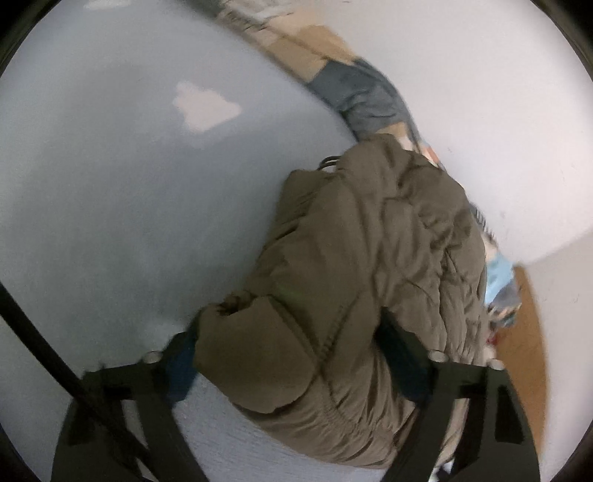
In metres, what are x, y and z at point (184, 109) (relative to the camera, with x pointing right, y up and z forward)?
(-0.110, 0.138, 0.178)

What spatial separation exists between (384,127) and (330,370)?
0.46 metres

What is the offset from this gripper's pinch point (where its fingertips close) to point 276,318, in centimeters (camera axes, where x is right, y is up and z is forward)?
(-0.7, 0.6, -4.0)

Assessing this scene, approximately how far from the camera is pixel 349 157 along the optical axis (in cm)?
16.5

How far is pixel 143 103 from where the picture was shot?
147 millimetres

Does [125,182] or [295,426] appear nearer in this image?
[295,426]

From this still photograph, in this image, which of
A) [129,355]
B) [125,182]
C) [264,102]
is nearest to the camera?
[129,355]

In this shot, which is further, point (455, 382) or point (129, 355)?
point (129, 355)

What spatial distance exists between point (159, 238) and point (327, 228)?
110mm

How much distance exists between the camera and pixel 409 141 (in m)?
0.41

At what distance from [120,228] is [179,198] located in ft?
0.17

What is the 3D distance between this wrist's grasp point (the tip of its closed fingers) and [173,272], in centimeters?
8.2

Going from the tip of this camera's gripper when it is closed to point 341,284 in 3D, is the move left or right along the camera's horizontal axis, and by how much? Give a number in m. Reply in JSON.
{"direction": "right", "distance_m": 0.023}

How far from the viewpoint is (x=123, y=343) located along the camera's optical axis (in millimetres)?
98

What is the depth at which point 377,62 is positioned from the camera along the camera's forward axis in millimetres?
607

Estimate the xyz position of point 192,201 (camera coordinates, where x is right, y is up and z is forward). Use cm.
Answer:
(-7.8, 3.5, 16.1)

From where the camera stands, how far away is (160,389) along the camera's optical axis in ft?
0.17

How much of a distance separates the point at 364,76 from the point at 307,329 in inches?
18.83

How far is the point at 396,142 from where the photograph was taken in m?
0.22

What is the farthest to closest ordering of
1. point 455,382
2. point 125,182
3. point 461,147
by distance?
point 461,147 > point 125,182 > point 455,382

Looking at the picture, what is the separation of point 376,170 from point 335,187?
0.196 feet

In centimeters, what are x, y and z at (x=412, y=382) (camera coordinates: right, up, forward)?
(4.3, -4.9, 6.4)

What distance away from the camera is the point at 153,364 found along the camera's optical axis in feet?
0.20

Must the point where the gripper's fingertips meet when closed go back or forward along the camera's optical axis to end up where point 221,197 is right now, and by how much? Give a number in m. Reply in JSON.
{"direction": "forward", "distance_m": 0.050}

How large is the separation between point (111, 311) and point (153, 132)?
0.481 ft

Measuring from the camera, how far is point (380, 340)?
0.10 m

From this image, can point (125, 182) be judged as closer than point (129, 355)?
No
